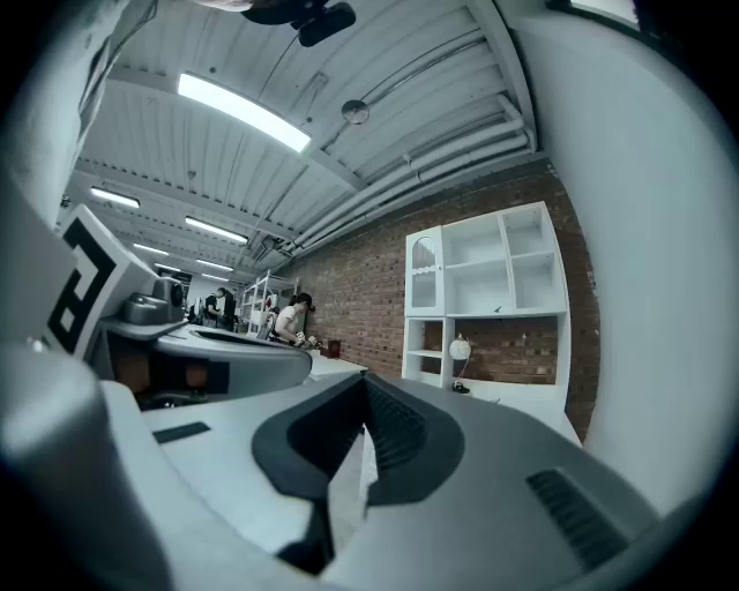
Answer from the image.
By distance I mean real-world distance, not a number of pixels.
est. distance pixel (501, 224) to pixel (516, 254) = 27.2 centimetres
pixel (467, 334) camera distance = 118.7 centimetres
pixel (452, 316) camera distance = 104.3 centimetres
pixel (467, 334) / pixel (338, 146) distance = 215.1 centimetres
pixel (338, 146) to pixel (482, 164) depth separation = 36.3 centimetres
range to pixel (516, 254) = 99.2 centimetres
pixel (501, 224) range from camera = 90.4 centimetres
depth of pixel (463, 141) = 100.4 centimetres
